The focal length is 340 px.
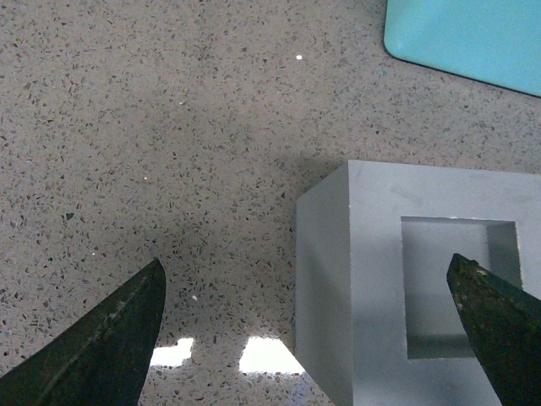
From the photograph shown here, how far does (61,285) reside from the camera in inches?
6.70

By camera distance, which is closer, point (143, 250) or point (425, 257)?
point (425, 257)

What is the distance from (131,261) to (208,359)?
6.5cm

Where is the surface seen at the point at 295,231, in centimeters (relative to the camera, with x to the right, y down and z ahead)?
(1.5, 1.3, 19.5)

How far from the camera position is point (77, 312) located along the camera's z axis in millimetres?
169

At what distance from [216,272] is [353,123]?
4.90 inches

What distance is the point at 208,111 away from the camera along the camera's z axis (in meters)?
0.199

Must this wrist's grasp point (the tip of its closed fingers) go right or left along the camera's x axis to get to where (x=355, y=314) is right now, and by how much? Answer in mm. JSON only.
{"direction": "right", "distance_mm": 18}

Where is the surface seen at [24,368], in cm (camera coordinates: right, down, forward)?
(-4.5, 2.9, 6.1)

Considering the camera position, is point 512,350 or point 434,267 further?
point 434,267

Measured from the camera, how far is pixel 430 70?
0.763 ft

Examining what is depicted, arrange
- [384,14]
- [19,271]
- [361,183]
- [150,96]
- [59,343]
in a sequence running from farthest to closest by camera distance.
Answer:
[384,14] > [150,96] > [19,271] > [361,183] > [59,343]

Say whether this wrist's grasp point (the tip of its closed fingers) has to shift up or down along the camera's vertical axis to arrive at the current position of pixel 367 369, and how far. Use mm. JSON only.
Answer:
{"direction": "down", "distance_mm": 34}

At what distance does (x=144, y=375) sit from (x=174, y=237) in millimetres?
100

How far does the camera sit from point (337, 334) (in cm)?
12.4

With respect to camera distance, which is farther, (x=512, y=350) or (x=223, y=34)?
(x=223, y=34)

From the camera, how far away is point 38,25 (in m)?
0.192

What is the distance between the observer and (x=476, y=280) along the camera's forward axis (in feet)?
0.290

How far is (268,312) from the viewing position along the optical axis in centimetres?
18.5

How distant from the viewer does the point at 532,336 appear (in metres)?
0.072

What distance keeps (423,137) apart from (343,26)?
9.2cm

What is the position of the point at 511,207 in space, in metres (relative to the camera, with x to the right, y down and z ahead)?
(0.094, 0.000, 0.130)

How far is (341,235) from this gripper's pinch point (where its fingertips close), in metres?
0.030

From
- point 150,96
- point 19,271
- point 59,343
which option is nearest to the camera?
point 59,343

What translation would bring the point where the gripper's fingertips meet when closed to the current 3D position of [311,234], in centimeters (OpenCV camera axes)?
(1.0, -0.5, 6.3)

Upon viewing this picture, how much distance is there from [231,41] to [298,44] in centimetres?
4.4

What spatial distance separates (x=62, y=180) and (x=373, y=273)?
0.163 metres
